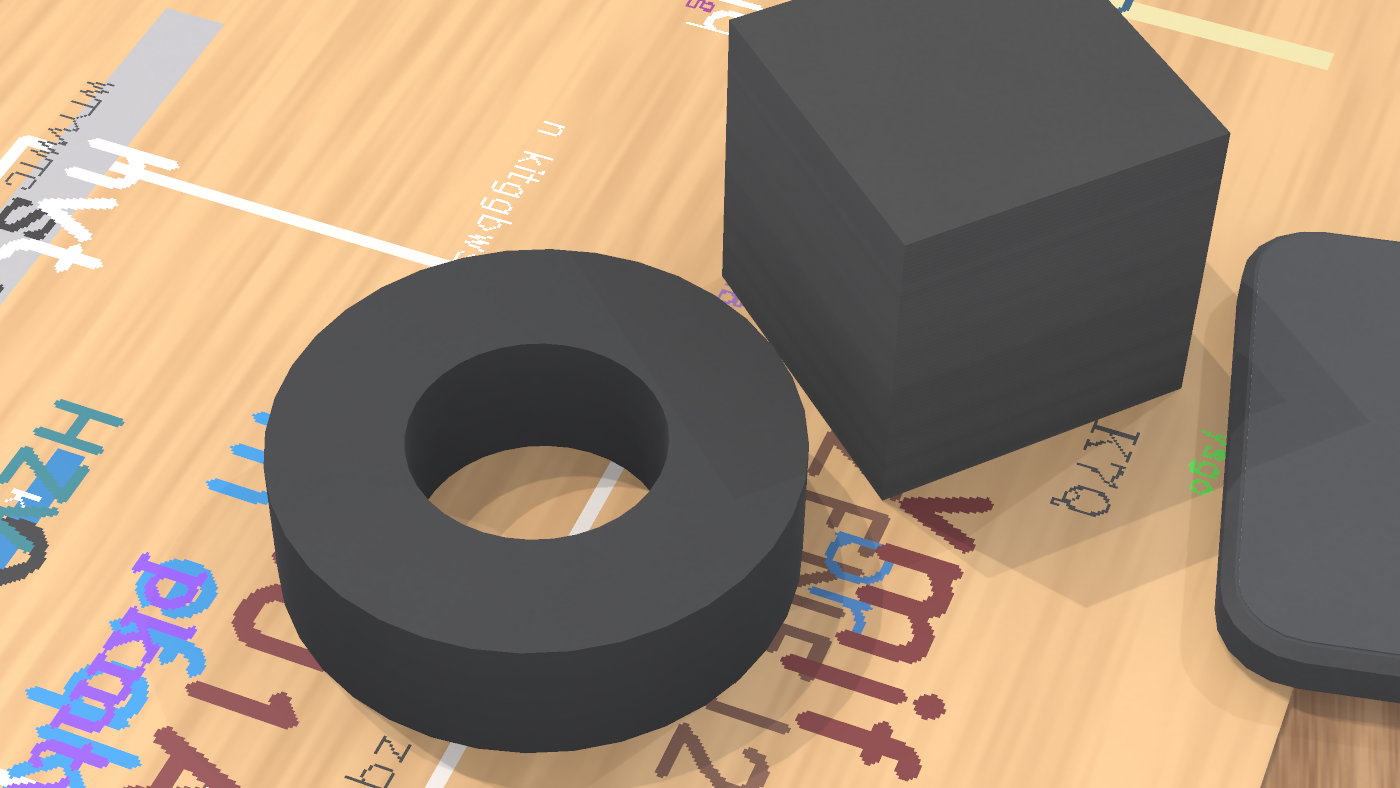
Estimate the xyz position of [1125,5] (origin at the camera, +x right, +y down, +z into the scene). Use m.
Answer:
(0.064, -0.058, 0.449)

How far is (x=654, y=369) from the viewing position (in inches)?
14.55

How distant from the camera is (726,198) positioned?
0.397 metres

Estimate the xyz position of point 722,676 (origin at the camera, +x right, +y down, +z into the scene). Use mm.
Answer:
(3, 34, 357)

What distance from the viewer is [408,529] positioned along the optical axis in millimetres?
351

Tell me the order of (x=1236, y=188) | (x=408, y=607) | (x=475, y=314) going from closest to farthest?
(x=408, y=607)
(x=475, y=314)
(x=1236, y=188)

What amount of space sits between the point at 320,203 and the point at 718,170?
56 mm

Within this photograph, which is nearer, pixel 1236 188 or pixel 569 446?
pixel 569 446

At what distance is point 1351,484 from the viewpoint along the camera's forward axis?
1.223 feet

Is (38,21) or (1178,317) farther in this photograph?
(38,21)

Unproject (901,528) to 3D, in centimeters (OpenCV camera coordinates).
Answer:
(2.5, 1.7, 37.7)

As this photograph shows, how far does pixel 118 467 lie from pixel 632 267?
7.1cm

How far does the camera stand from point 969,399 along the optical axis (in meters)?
0.374

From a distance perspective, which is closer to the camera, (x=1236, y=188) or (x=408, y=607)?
(x=408, y=607)

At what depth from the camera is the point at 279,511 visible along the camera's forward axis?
35.3 centimetres

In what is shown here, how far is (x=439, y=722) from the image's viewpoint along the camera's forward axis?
1.153 feet

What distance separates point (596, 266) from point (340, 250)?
0.046m

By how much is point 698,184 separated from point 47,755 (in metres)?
0.126

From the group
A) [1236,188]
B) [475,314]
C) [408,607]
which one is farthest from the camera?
[1236,188]

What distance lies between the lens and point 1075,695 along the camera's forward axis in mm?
360

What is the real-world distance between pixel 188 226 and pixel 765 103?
0.294ft

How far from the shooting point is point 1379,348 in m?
0.389
